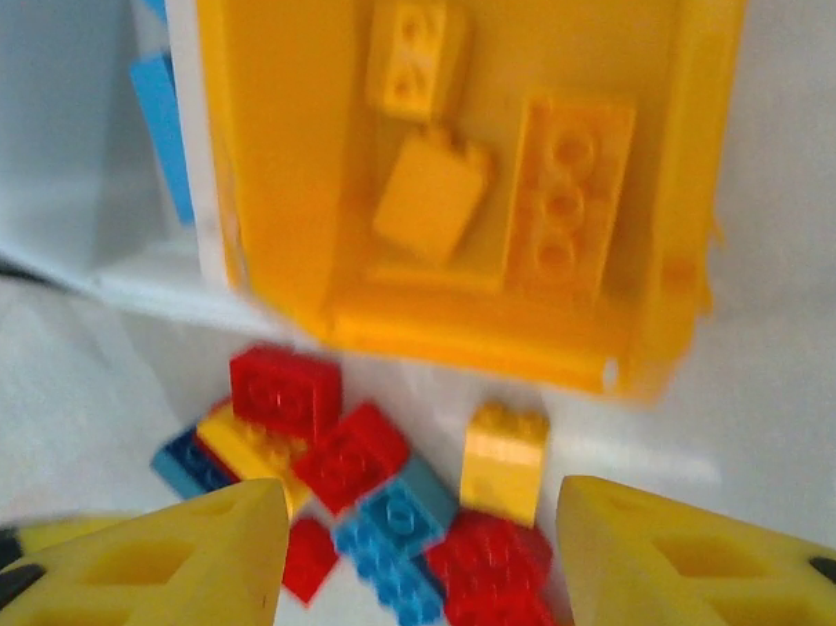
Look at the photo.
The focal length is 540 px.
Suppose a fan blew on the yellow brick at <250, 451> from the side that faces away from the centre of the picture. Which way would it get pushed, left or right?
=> Right.
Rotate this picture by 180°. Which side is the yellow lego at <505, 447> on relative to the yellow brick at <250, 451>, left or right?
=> Left.
